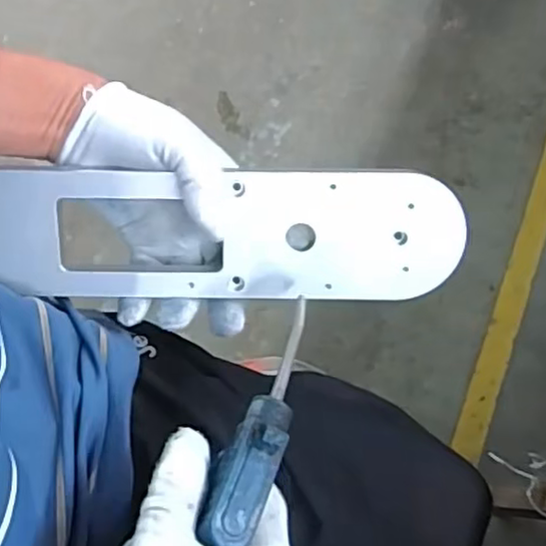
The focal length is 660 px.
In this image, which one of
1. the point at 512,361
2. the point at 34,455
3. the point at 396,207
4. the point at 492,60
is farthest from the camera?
the point at 492,60

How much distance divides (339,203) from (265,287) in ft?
0.225

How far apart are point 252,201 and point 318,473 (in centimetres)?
19.0

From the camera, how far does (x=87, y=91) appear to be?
1.246ft

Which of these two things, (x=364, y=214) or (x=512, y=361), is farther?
(x=512, y=361)

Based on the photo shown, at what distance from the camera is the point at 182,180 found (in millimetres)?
365

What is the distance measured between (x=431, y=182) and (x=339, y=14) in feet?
2.724

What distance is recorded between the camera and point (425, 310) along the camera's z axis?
960 millimetres

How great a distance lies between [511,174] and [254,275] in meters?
0.734

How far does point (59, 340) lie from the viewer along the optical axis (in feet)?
1.243

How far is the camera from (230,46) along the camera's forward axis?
1.115 meters

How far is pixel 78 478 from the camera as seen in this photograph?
1.153 feet

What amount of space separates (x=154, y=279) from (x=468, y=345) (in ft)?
2.116

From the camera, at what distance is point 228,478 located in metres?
0.280

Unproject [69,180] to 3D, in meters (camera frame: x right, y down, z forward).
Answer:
(-0.121, -0.055, 0.381)

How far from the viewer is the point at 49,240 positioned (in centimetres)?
39.3

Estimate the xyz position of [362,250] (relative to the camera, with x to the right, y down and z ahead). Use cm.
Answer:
(5.4, -1.4, 40.2)

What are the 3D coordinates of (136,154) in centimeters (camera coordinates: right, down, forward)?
(-7.9, -6.8, 37.1)

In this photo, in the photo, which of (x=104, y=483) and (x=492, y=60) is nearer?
(x=104, y=483)

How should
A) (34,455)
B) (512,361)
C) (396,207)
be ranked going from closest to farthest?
(34,455), (396,207), (512,361)

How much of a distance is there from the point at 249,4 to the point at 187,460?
1013mm

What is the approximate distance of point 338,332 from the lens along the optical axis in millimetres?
962

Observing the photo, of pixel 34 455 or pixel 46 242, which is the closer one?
pixel 34 455
